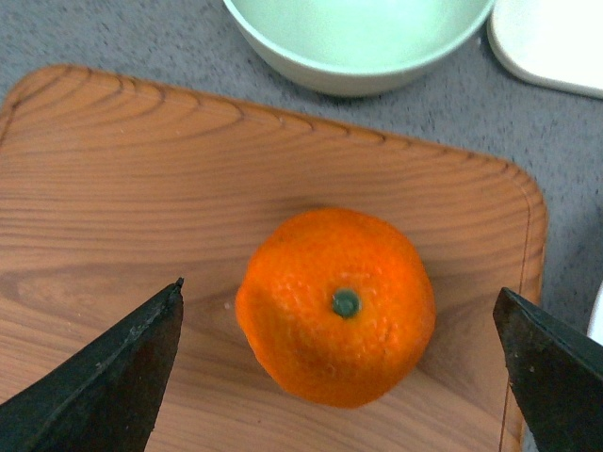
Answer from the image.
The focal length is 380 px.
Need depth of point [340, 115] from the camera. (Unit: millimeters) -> 216 mm from the camera.
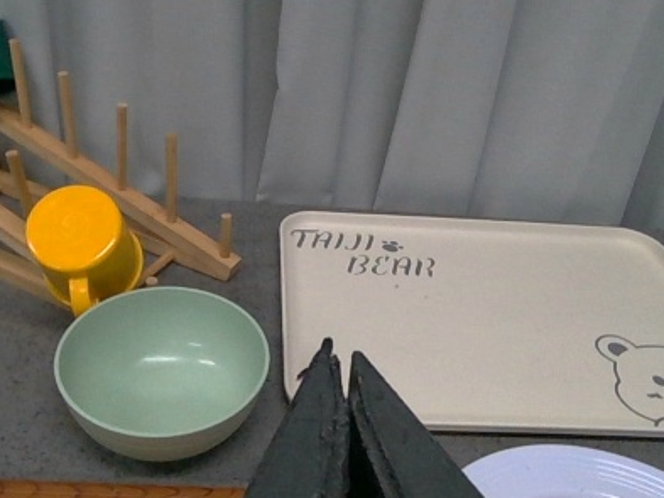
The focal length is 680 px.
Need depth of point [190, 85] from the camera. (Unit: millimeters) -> 639 mm from the camera.
